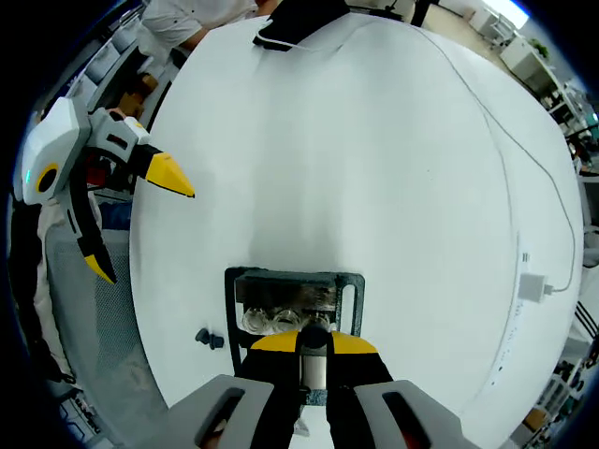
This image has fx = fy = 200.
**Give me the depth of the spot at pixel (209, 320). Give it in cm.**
18.9 centimetres

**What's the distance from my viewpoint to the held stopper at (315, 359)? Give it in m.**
0.154 metres

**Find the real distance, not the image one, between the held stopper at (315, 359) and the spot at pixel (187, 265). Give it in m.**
0.167 metres

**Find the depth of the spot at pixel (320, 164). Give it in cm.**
18.7 centimetres

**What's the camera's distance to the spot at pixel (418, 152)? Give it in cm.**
18.2 centimetres

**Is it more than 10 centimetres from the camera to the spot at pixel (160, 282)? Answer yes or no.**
yes

